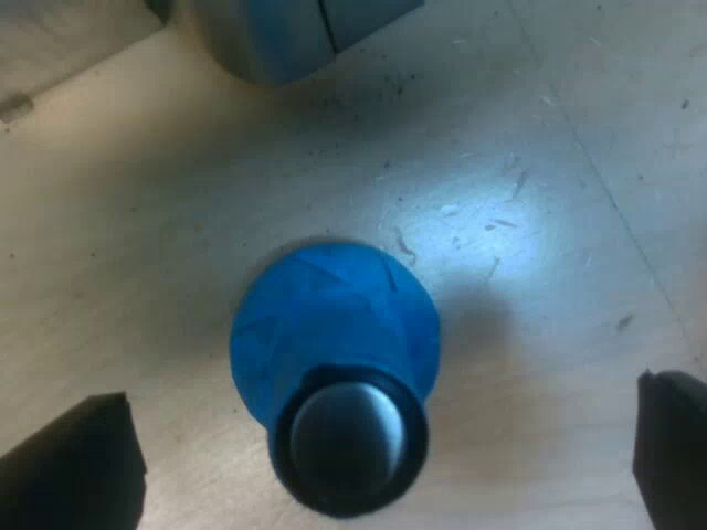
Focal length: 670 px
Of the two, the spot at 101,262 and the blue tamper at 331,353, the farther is the spot at 101,262.
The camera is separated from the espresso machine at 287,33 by 5 inches.
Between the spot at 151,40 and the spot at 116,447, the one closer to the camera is the spot at 116,447.
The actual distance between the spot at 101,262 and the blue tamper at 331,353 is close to 3 inches.
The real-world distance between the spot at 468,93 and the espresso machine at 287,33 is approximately 2 inches.
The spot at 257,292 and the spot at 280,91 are 2 inches apart.
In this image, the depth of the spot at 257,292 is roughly 6 inches.
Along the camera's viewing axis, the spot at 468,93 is 6 inches out.
